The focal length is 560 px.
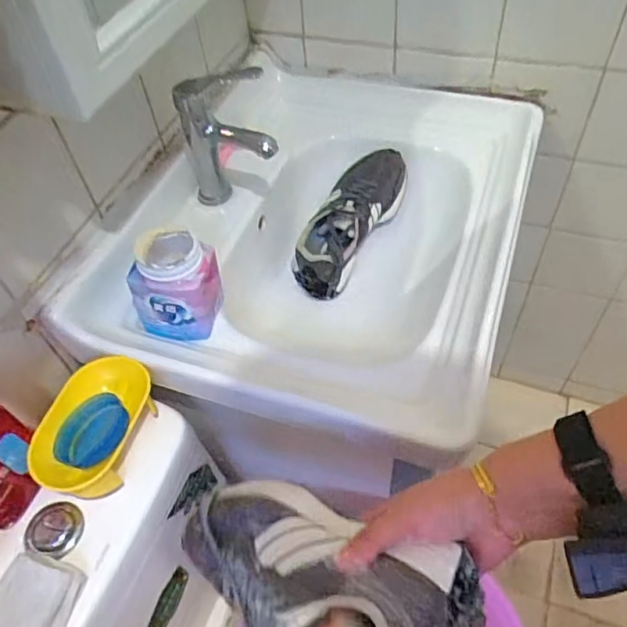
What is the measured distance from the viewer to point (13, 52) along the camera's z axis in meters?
0.433

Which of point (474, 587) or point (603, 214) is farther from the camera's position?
point (603, 214)

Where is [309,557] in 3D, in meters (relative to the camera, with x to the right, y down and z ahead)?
(-0.003, 0.174, 0.396)

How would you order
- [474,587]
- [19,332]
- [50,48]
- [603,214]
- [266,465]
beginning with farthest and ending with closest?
[603,214] → [266,465] → [19,332] → [50,48] → [474,587]

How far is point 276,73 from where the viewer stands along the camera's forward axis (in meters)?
1.007

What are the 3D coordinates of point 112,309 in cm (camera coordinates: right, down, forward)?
(-25.0, -0.5, 68.9)

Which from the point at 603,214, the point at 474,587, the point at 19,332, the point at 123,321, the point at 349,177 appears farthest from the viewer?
the point at 603,214

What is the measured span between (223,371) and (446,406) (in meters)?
0.245

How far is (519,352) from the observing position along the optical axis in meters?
1.389

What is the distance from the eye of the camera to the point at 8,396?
61.6cm

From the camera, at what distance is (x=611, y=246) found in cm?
112.2

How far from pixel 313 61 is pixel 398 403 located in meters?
0.686

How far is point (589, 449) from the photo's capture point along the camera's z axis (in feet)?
1.172

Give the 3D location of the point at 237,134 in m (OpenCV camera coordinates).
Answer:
(-0.102, -0.241, 0.745)

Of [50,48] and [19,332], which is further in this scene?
[19,332]

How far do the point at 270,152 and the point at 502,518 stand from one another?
0.541 meters

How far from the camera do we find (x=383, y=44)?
954 millimetres

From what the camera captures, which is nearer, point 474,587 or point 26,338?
point 474,587

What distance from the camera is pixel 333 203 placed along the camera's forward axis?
0.868 m

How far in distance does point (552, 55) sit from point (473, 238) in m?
0.330

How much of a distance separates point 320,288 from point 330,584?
0.561 meters

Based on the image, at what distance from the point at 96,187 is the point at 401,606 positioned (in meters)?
0.582

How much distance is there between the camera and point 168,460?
0.638 metres
